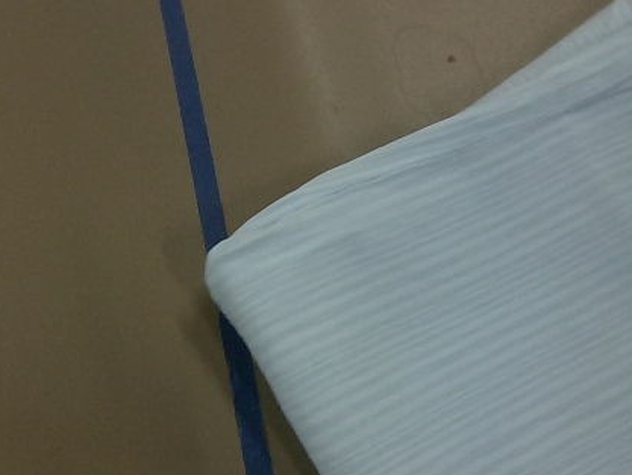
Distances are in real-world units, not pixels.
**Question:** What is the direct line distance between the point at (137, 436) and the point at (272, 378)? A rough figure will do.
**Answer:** about 6 cm

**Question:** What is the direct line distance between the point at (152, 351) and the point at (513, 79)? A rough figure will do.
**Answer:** about 20 cm

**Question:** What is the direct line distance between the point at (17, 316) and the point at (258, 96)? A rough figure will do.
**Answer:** about 14 cm

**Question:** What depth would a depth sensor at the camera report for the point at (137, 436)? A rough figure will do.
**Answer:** about 26 cm

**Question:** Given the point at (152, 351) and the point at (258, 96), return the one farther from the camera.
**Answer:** the point at (258, 96)

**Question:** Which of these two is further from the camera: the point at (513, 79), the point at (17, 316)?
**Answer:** the point at (513, 79)

